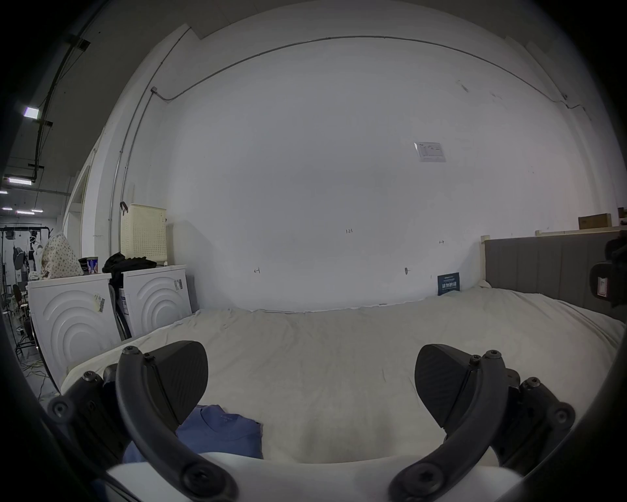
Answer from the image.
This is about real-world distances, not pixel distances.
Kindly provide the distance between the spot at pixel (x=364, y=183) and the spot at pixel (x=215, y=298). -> They're about 137.5 cm apart.
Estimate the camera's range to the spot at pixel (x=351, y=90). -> 109.1 cm from the camera.
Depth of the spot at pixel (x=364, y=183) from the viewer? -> The depth is 110.1 cm.
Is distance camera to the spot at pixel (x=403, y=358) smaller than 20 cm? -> No.
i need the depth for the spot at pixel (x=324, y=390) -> 37.1 cm.
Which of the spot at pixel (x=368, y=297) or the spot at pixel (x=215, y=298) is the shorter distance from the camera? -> The spot at pixel (x=368, y=297) is closest.
